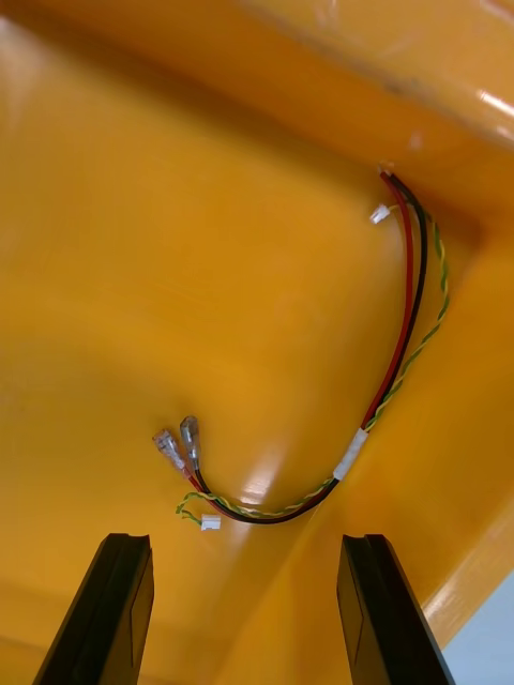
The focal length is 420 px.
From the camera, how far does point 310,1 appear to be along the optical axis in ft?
0.217

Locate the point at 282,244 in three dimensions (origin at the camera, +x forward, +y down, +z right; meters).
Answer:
(0.143, -0.033, 0.012)

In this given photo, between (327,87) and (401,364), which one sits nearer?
(327,87)

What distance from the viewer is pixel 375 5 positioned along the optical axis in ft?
0.218

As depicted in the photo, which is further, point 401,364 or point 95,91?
point 401,364

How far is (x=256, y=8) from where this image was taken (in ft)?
0.220

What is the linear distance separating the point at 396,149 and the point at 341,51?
43 millimetres

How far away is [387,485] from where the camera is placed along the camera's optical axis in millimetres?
147

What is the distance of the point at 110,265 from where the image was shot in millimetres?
145

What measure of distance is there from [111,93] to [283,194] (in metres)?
0.060

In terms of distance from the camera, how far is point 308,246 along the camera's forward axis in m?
0.143

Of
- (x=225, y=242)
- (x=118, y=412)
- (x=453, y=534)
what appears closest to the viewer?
(x=453, y=534)

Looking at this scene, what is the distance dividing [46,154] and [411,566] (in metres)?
0.167

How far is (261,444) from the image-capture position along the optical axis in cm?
17.1

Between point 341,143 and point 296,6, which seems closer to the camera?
point 296,6

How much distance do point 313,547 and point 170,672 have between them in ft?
0.391

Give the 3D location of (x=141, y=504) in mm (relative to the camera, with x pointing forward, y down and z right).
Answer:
(181, 70, -46)

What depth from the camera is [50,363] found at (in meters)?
0.158

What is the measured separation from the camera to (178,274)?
146mm

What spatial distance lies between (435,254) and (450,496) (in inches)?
3.04

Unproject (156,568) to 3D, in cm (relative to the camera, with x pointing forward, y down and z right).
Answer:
(19.4, 10.5, -4.2)

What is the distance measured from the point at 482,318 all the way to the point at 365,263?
41mm

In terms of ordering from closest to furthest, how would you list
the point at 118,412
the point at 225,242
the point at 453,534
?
the point at 453,534 < the point at 225,242 < the point at 118,412
